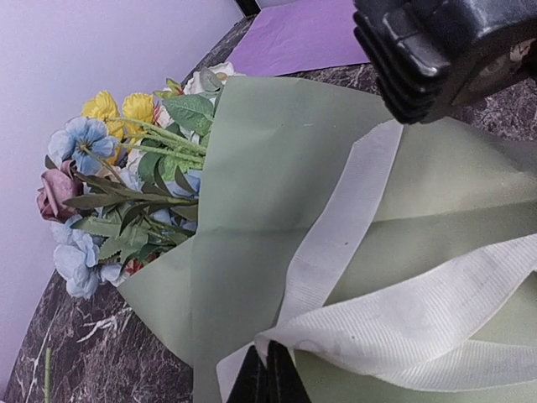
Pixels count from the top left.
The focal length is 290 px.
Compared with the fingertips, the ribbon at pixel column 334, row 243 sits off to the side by 3.8 cm to the right.
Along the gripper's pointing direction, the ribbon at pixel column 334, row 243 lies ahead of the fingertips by 7.1 cm.
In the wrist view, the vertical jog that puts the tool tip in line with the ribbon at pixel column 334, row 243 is 0.3 cm up.
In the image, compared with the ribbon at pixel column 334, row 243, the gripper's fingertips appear lower.
